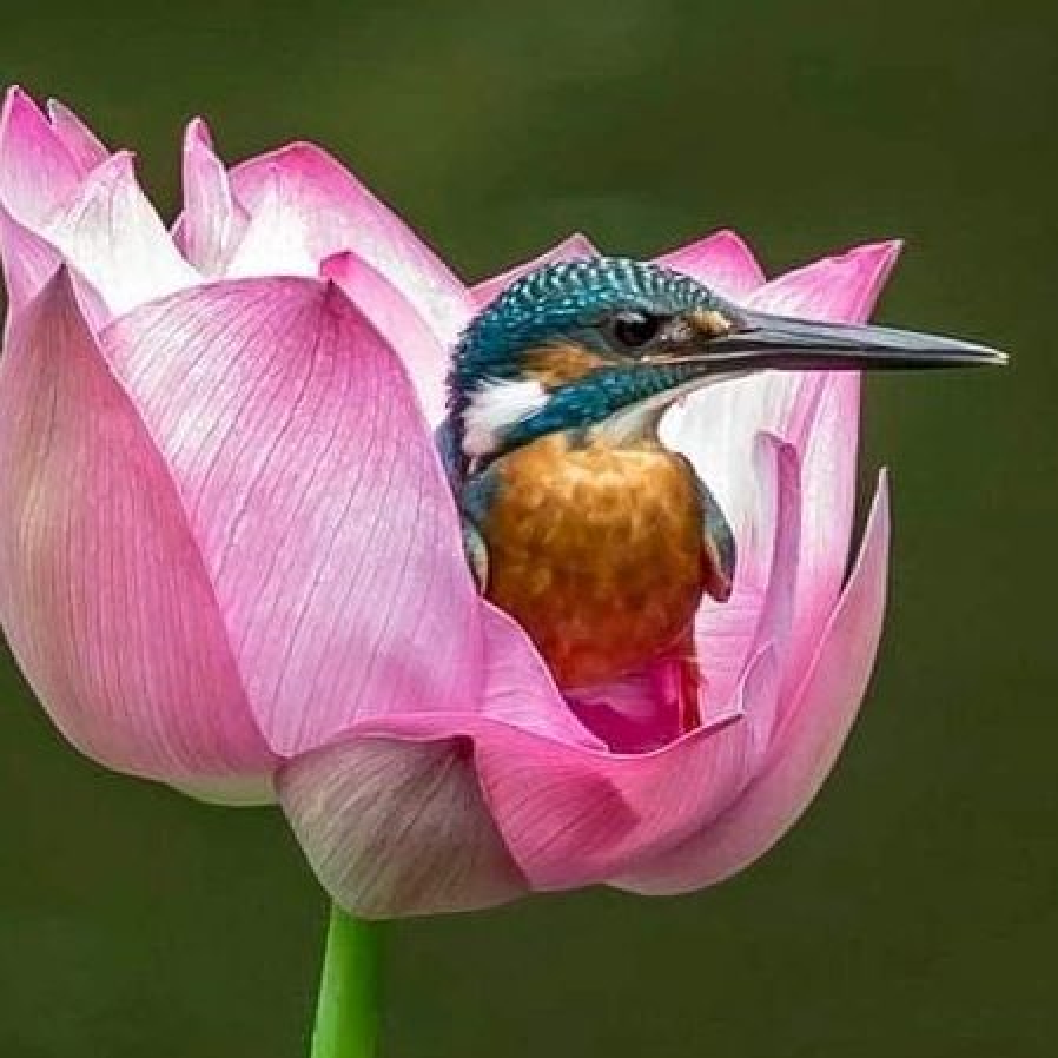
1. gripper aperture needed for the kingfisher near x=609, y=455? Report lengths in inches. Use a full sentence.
The width across the kingfisher near x=609, y=455 works out to 1.8 inches.
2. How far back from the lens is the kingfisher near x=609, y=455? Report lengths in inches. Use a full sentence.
The camera is separated from the kingfisher near x=609, y=455 by 30.8 inches.
